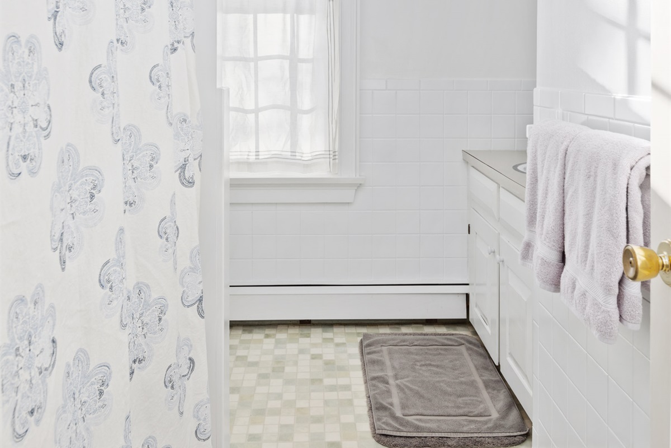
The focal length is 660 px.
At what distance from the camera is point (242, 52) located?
333 cm

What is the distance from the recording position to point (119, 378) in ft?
3.26

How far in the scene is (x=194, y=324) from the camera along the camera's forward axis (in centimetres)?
136

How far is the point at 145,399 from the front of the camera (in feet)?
4.05

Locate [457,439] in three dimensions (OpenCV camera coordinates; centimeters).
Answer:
(42, 74, 228)

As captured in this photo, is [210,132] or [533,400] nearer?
[210,132]

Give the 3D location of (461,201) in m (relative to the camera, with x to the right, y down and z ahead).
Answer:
(0.67, -0.12, 3.51)

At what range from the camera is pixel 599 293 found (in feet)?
3.84

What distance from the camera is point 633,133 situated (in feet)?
4.18

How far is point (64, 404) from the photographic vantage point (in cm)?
84

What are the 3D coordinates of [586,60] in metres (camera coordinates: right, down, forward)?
(0.57, -0.37, 1.50)

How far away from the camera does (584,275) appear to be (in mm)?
1263

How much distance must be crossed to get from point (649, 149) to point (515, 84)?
96.3 inches

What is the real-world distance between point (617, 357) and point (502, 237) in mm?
1357

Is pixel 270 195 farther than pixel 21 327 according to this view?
Yes

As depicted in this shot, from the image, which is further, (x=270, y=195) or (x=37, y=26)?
(x=270, y=195)

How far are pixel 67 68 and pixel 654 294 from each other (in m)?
0.82

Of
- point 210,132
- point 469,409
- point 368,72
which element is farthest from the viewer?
point 368,72

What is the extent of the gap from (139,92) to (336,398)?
1.79m

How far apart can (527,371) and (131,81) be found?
5.80ft

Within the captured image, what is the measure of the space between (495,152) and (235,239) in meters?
1.42

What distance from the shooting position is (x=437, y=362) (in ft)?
9.82

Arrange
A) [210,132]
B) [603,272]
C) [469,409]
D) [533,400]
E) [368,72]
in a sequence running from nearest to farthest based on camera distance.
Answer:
1. [603,272]
2. [210,132]
3. [533,400]
4. [469,409]
5. [368,72]
